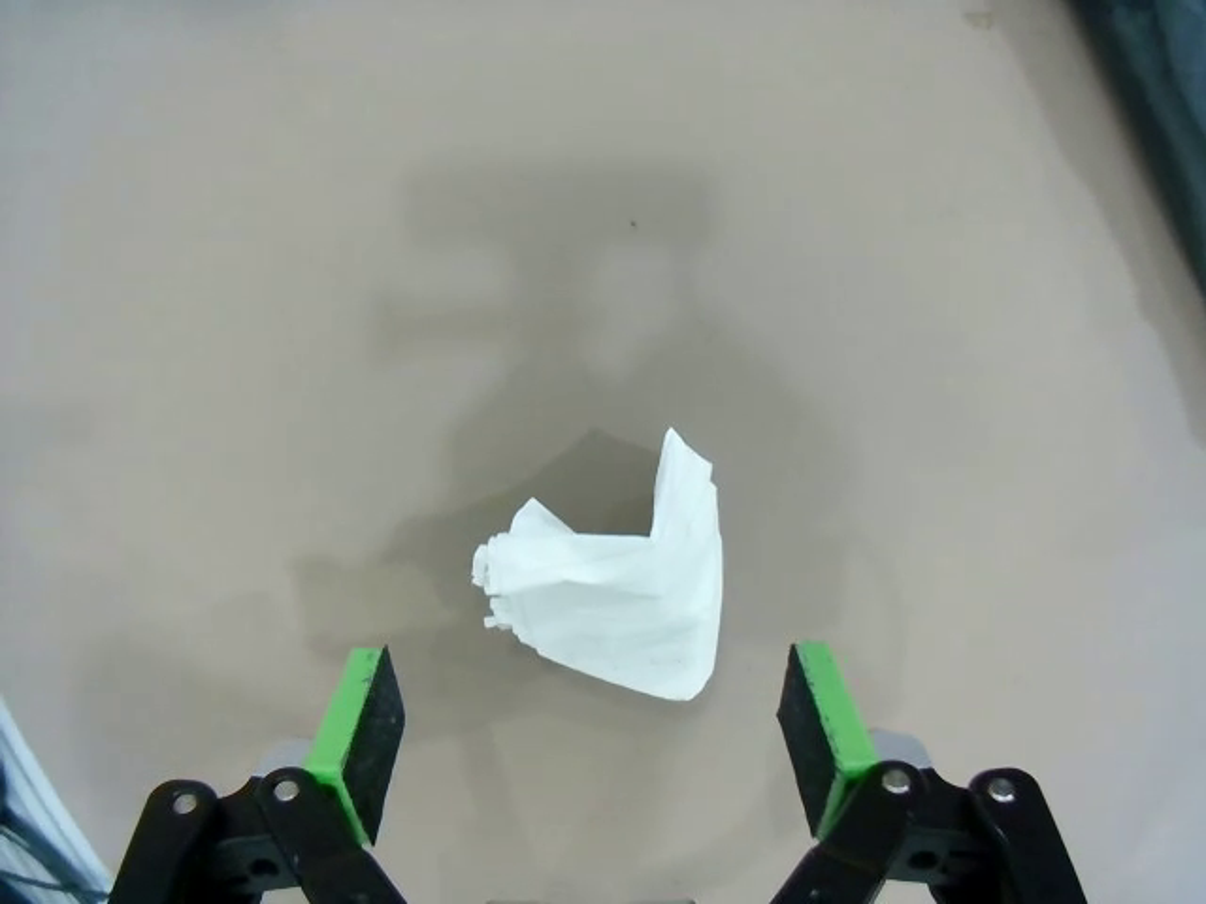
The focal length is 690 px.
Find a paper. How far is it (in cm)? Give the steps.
Location: (622, 611)
Opposite edges: (473, 565), (720, 565)
Apparent size = 720 − 473 = 247 px
Physical size ≈ 5.9 cm
Depth = focal length × physical size / apparent size = 690 × 5.9 / 247 = 16.5 cm
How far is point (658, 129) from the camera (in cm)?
16.4
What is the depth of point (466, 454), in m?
0.176
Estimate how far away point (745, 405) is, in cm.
18.0
